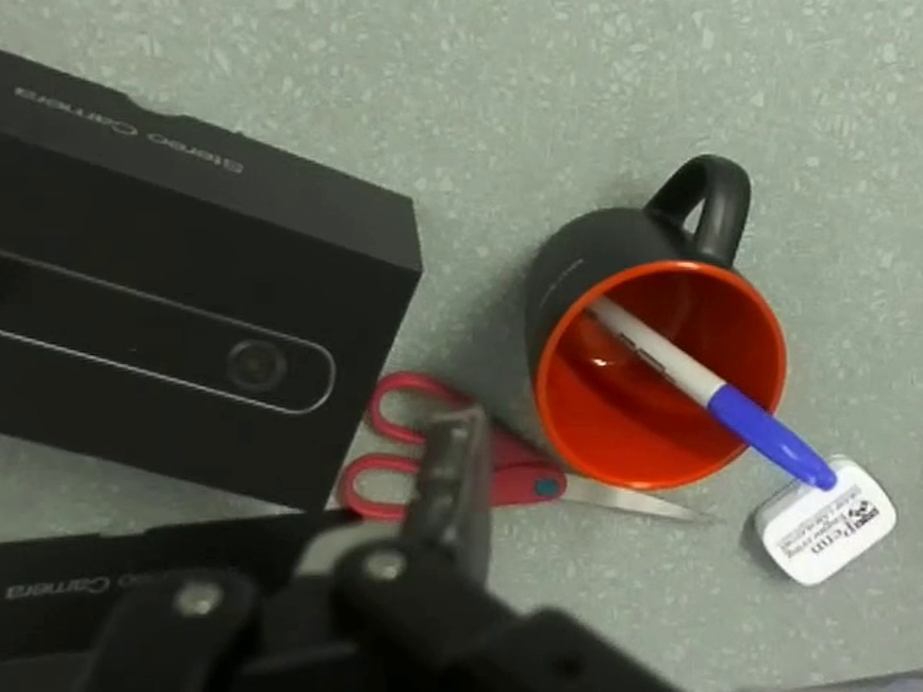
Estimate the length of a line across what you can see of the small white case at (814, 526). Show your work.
True size ≈ 5.8 cm
Opposite edges: (772, 556), (875, 483)
Apparent size = √((875 − 772)² + (556 − 483)²) = 126 px
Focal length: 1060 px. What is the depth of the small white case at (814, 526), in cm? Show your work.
Distance from the camera = focal length × true size / apparent size = 1060 × 5.8 / 126 = 48.8 cm
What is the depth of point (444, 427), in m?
0.149
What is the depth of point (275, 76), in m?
0.386
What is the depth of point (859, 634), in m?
0.547
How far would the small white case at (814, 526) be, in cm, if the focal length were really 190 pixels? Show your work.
Distance from the camera = focal length × true size / apparent size = 190 × 5.8 / 126 = 8.7 cm
